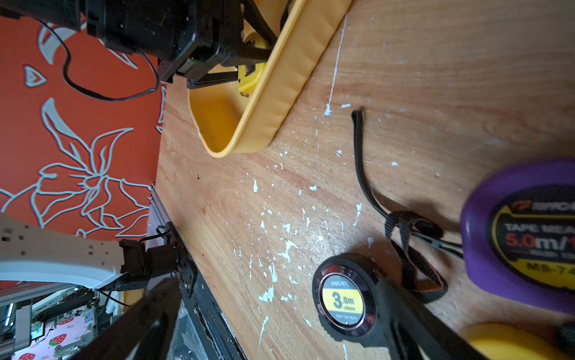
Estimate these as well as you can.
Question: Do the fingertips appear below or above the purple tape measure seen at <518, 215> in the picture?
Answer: below

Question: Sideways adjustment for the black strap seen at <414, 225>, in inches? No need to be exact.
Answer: 4 in right

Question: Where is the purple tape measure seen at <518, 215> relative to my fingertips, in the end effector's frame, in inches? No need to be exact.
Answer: 4 in right, 1 in up and 1 in forward

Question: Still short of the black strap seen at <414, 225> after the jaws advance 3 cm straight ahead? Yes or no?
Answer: yes

